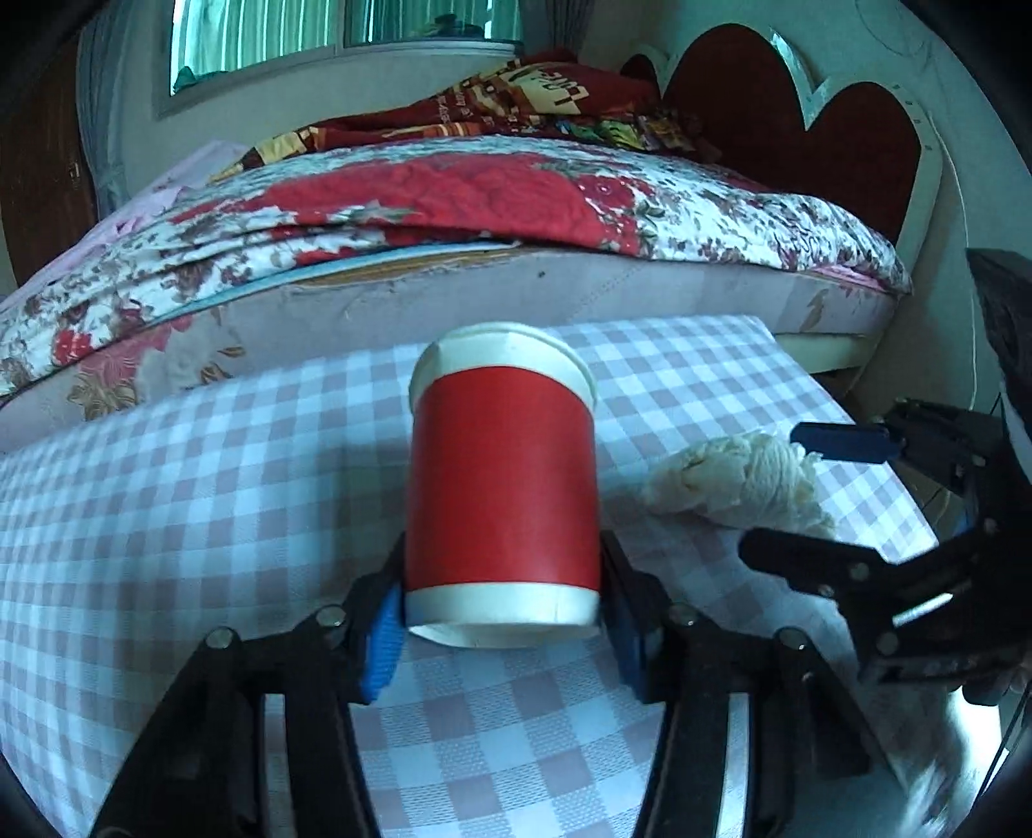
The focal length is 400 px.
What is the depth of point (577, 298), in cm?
30.4
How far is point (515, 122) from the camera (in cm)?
83.0
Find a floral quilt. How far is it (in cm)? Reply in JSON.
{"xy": [346, 202], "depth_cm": 23.3}
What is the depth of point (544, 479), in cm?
9.3
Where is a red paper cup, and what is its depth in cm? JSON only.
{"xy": [503, 493], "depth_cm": 8.9}
